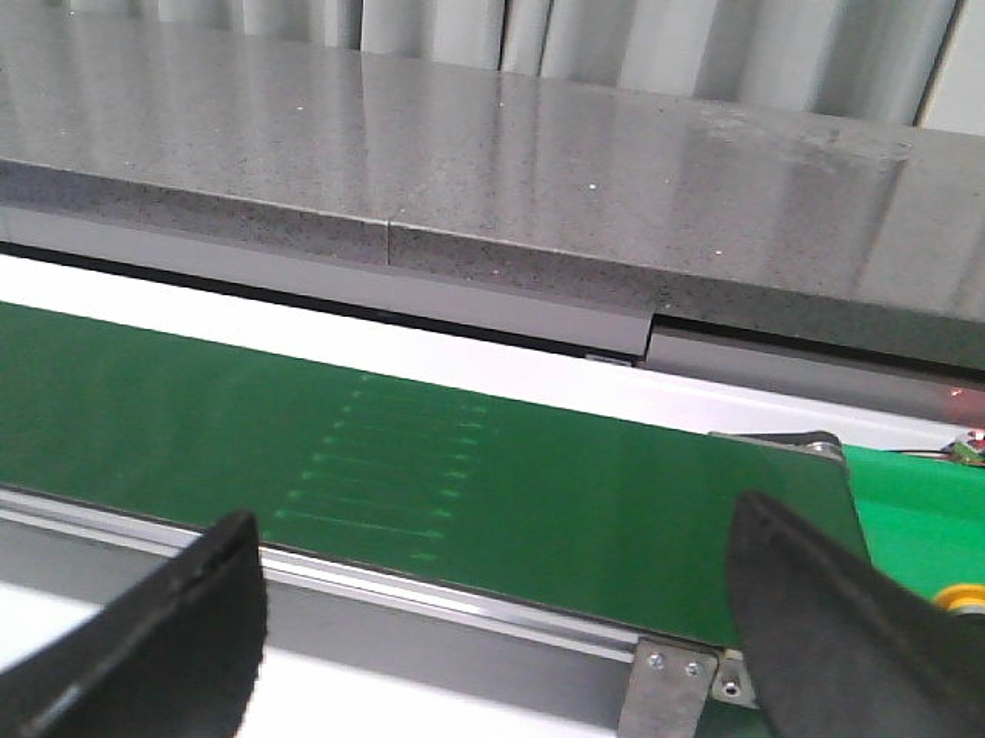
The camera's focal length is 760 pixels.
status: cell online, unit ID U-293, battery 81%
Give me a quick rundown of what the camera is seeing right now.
Two dark, blurry gripper fingers are in the foreground, over a dark green conveyor belt with a metal side rail. A brighter green surface is on the right, with a bit of something yellow near the edge. Behind the belt is a speckled grey countertop, with pale vertical folds or panels at the back.

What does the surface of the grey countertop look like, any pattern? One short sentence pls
It's a glossy grey stone look with small light and dark speckles.

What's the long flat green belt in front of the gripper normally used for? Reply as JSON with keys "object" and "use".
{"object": "conveyor belt", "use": "moving items along from one place to another"}

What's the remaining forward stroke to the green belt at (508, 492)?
Around 23.7cm forward.

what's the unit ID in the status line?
U-293

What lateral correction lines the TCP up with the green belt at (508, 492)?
0.6cm to the right, more or less.

